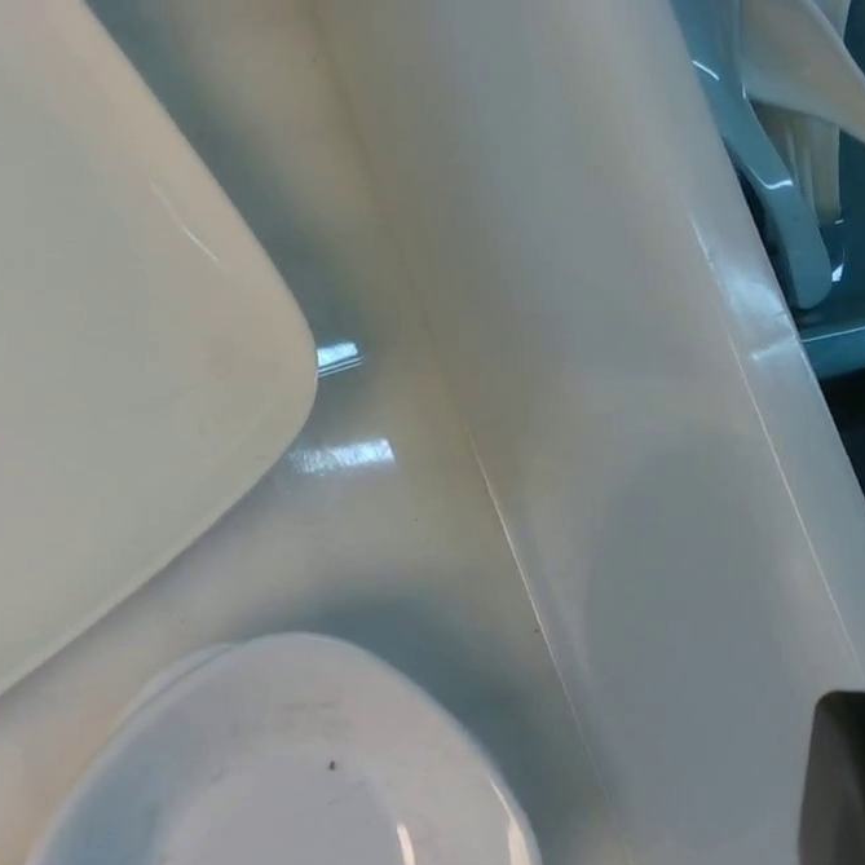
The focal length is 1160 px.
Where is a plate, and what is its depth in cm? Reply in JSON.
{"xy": [288, 803], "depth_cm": 33.6}
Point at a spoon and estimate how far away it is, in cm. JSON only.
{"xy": [800, 75], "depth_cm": 41.4}
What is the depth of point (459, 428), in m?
0.386
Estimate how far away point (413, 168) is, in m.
0.365
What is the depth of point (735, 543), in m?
0.286
